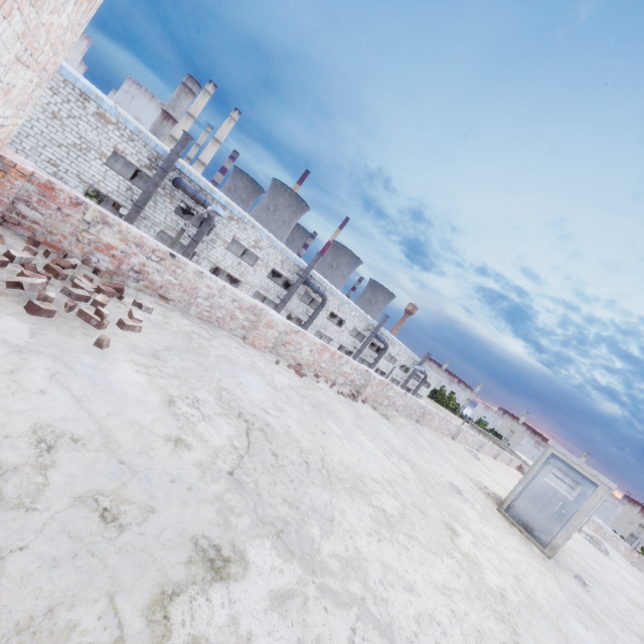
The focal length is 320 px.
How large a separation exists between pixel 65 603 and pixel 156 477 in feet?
2.87

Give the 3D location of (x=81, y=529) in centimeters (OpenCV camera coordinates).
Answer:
(-122, 106, 164)

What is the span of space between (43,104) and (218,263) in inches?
504

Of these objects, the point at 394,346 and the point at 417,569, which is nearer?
the point at 417,569

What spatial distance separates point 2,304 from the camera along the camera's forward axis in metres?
2.73

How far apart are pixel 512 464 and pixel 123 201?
3504cm

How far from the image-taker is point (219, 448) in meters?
2.98

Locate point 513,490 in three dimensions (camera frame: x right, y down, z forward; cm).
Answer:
(501, 441, 842)

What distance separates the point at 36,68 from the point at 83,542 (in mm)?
3801

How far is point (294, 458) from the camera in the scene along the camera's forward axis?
3.74 m

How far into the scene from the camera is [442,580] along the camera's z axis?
3.55 metres

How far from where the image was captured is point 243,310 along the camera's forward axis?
251 inches

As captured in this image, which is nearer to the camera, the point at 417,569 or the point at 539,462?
the point at 417,569

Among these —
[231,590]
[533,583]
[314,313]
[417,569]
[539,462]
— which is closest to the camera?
[231,590]

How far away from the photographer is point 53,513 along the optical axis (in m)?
1.62

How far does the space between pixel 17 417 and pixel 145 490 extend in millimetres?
875

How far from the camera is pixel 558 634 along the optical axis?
14.2ft

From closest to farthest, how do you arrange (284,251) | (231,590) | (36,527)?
(36,527), (231,590), (284,251)

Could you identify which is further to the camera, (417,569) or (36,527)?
(417,569)

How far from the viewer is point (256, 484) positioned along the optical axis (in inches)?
113

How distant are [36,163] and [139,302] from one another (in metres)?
20.5

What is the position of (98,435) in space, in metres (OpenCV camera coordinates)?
(-1.54, 0.78, 2.21)

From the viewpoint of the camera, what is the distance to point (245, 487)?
274cm
